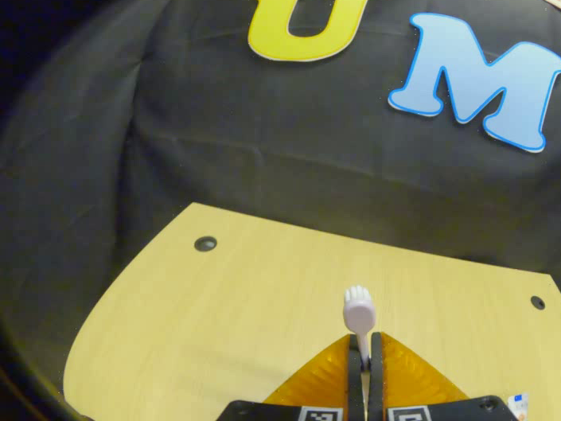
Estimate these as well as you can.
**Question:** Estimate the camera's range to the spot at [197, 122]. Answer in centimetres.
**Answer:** About 64.9 cm.

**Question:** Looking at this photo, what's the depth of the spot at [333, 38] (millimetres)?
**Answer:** That's 412 mm.

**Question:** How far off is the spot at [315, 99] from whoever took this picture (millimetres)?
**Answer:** 506 mm.

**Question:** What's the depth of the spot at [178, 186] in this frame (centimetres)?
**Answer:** About 79.1 cm from the camera.

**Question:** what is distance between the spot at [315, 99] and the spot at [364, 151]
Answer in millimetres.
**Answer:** Straight line: 174 mm.

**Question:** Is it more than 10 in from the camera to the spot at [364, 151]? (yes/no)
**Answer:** Yes.

